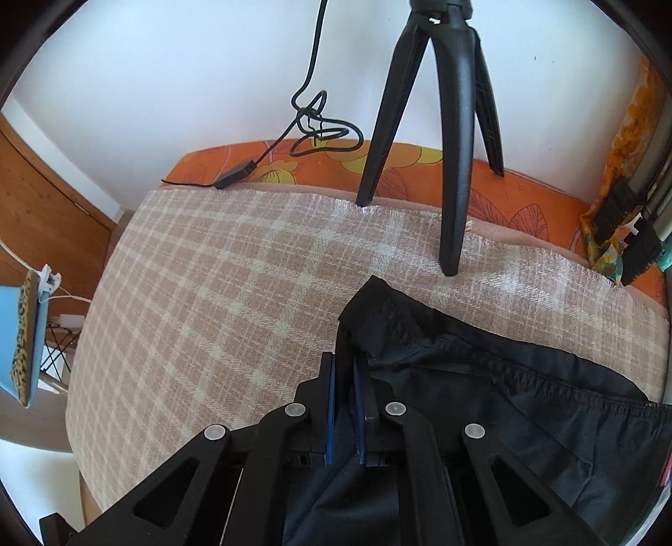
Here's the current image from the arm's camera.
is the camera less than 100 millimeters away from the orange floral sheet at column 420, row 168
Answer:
no
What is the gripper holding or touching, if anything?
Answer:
The edge of some black fabric.
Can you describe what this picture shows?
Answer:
A two-fingered gripper is at a black garment lying on a beige checked cloth, with a black tripod and a coiled cable by a white wall behind it.
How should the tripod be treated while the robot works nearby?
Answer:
Avoid bumping its legs.
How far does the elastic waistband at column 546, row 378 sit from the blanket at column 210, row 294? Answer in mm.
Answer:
268 millimeters
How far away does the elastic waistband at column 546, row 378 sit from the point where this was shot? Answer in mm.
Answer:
120 millimeters
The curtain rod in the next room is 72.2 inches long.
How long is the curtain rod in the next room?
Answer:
72.2 inches
